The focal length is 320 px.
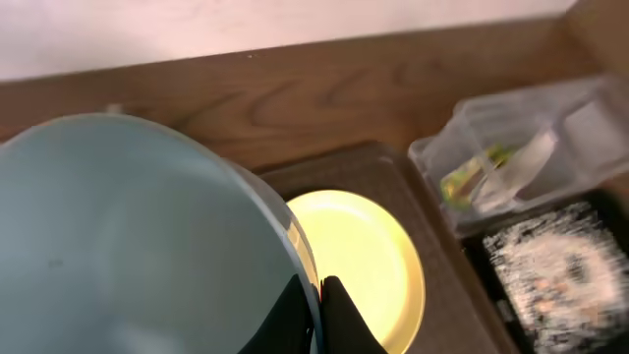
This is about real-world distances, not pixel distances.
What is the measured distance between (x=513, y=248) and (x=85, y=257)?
0.46 metres

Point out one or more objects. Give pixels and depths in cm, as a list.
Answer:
- smooth light blue bowl (119, 245): 13.5 cm
- plain pale wall (246, 24): 40.5 cm

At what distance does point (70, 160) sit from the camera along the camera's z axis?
120 millimetres

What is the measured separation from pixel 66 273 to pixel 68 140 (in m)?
0.06

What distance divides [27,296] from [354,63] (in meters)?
0.46

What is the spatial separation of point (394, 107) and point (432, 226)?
7.21 inches

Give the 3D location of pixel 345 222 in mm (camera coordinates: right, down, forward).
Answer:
(33, 52, 370)

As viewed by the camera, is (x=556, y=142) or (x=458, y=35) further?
(x=458, y=35)

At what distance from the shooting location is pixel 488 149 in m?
0.45

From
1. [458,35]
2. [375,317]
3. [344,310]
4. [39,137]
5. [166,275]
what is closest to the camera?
[344,310]

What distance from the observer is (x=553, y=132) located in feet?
1.74

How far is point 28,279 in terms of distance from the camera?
4.95 inches

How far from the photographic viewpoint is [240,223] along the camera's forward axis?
0.414 feet

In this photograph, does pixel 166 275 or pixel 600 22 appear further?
pixel 600 22

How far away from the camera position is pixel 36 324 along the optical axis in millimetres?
126

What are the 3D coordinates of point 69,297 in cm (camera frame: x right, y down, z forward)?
(-10.2, 4.9, 13.0)

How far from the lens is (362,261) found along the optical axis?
356 millimetres

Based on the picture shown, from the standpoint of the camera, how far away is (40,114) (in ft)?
1.11
